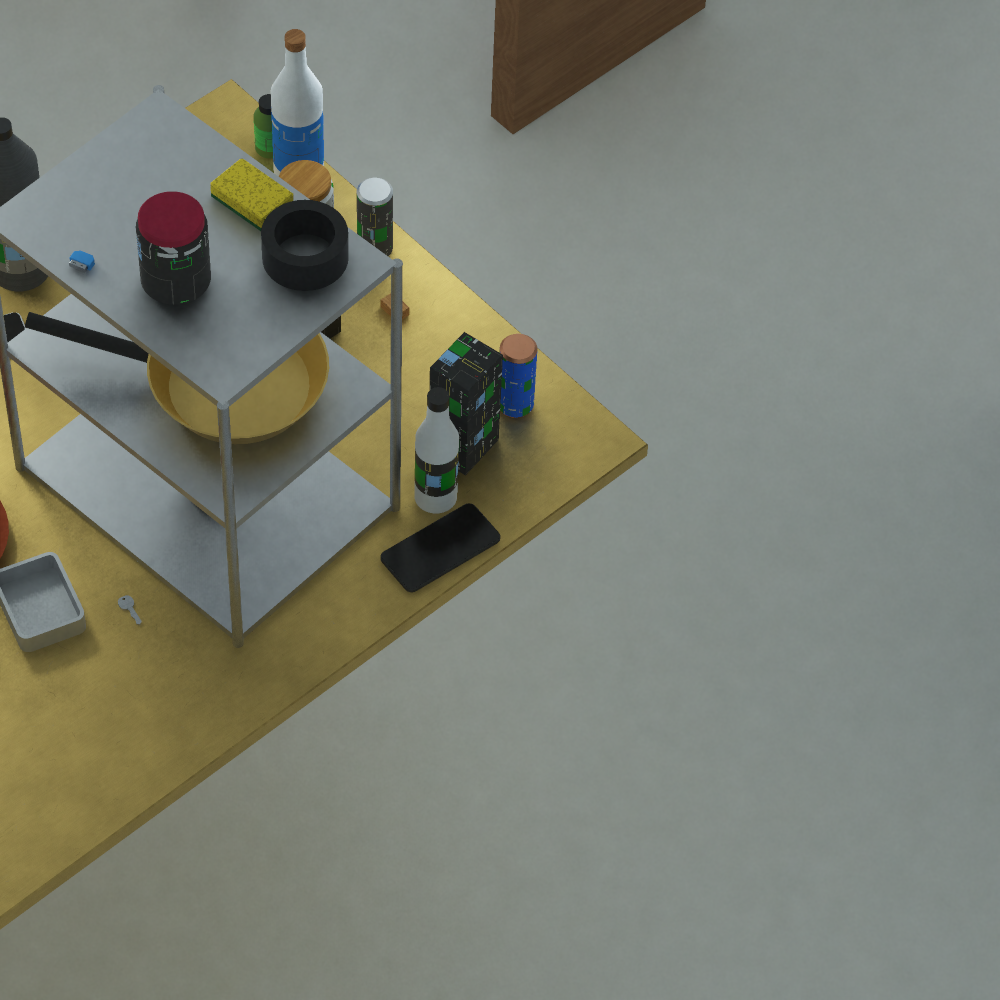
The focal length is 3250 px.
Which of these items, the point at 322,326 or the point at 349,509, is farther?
the point at 349,509

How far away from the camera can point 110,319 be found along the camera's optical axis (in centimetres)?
404.5

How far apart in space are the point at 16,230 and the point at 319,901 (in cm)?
148.9

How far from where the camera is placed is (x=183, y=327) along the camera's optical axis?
4038 millimetres

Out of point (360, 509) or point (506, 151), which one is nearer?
point (360, 509)

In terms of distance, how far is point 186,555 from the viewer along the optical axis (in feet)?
14.662

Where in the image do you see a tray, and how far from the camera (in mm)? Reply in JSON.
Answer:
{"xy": [40, 602], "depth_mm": 4429}

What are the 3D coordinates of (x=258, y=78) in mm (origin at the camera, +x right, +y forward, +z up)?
(-462, 6218, 807)

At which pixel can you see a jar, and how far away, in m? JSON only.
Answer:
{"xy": [173, 248], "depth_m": 3.970}

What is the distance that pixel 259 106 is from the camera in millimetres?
4843

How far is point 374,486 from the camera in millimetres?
4547

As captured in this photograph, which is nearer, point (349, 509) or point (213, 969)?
point (349, 509)

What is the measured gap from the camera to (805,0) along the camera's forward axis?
6.383 meters

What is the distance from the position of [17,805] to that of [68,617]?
297mm

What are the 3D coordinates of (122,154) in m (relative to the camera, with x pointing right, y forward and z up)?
(-0.488, 4.200, 0.447)

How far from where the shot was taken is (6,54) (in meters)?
6.235

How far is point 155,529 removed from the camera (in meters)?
4.493

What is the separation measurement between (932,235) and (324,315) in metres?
2.249

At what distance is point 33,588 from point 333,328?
600mm
